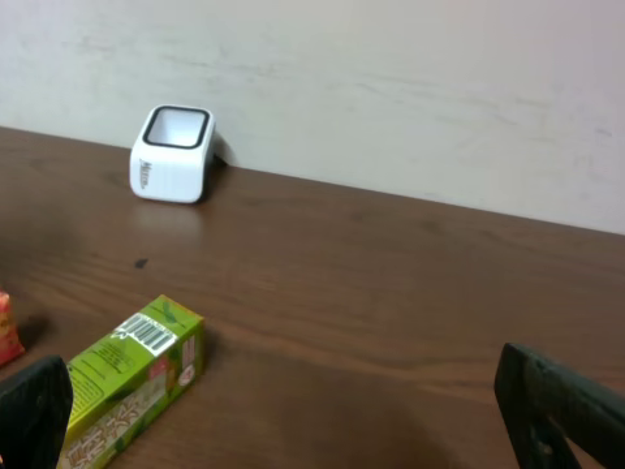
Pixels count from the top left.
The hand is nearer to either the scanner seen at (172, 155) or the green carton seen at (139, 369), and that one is the green carton.
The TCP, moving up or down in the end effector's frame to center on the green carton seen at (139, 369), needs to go 0.087 m down.
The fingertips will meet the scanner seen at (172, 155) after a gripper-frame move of 0.118 m left, 0.047 m down and 0.396 m forward.
